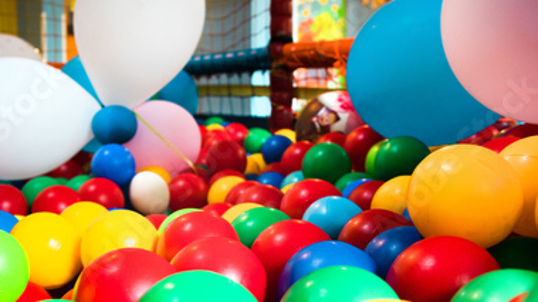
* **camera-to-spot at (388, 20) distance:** 784 mm
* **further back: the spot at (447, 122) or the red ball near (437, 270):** the spot at (447, 122)
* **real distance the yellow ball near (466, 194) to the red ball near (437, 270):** 74 mm
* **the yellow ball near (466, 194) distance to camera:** 562 mm
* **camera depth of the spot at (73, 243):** 687 mm
